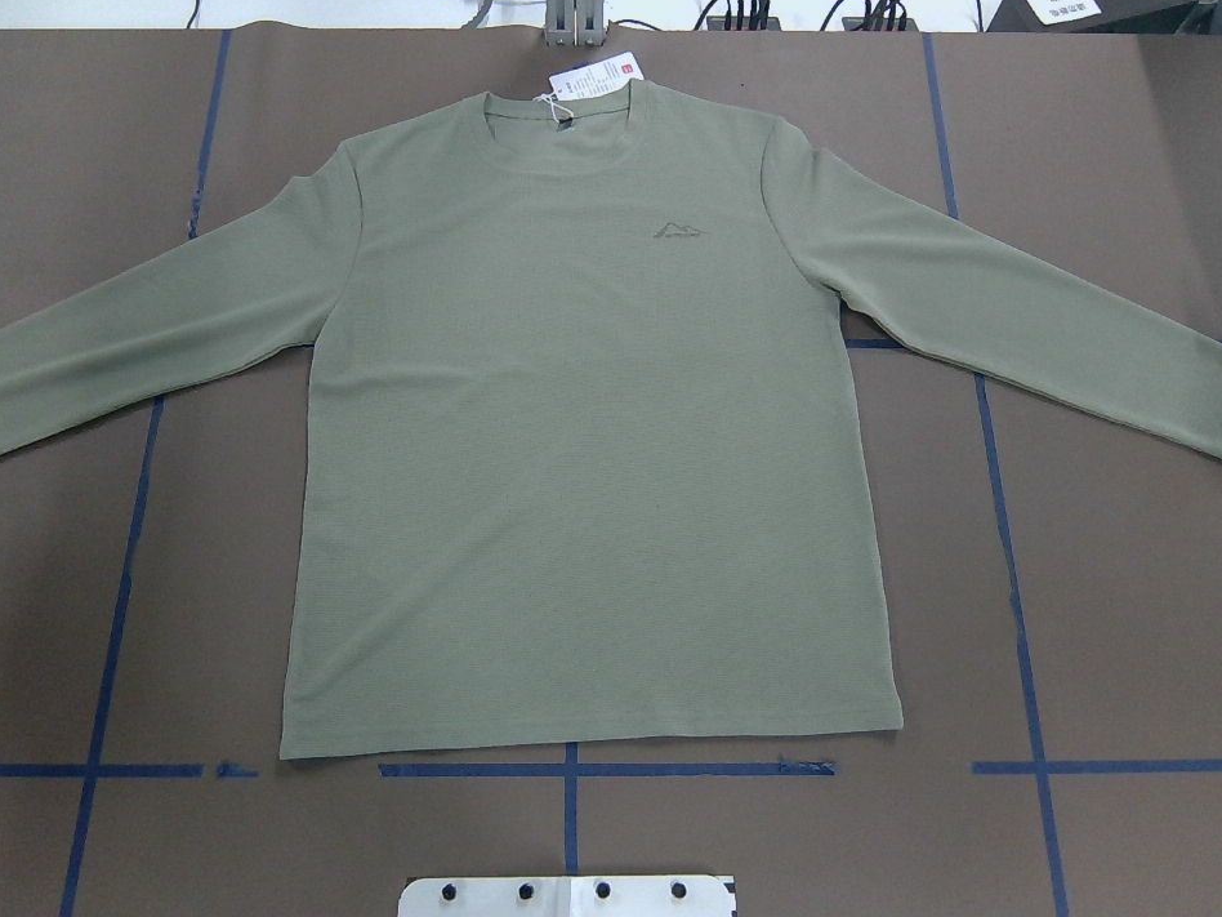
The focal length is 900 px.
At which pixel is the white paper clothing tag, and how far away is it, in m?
(615, 71), 1.019 m
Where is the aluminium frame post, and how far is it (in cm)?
(572, 17), 99.0 cm
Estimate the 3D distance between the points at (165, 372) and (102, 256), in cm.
16.0
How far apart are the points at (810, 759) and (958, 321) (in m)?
0.454
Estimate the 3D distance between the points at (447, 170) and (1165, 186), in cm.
77.7
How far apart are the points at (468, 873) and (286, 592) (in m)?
0.287
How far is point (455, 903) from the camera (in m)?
0.707
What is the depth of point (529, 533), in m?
0.829
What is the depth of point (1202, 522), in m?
0.838
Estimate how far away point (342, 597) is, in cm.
80.3
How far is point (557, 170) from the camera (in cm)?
96.8
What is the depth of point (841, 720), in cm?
76.7
